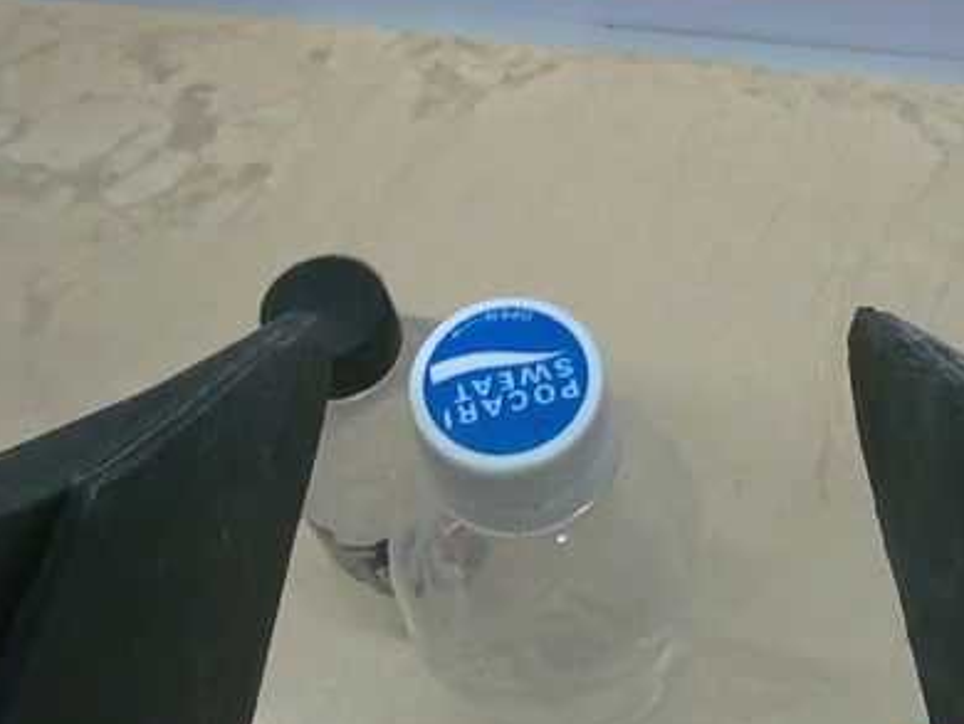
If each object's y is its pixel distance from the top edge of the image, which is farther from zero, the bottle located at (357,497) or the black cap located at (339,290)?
the bottle
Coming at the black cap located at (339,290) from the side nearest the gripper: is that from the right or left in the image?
right
